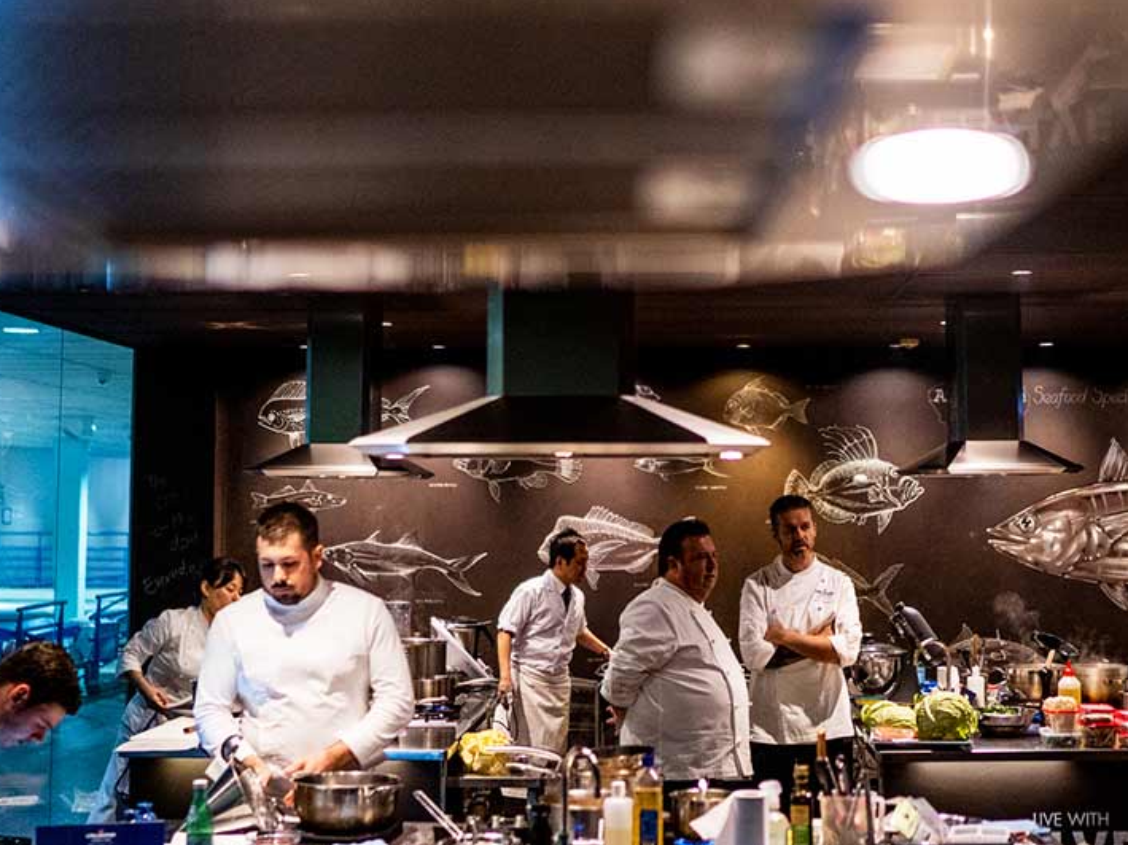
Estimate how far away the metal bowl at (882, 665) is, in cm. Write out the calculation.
Endpoints: (847, 671), (910, 671)
True span ≈ 28.7 cm
Apparent span = 910 − 847 = 63 px
Focal length ≈ 1440 px
Distance = focal length × true span / apparent span = 1440 × 28.7 / 63 = 656.0 cm
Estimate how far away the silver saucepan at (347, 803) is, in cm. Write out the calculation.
Endpoints: (292, 803), (400, 803)
True span ≈ 28.0 cm
Apparent span = 400 − 292 = 108 px
Distance = focal length × true span / apparent span = 1440 × 28.0 / 108 = 373.3 cm
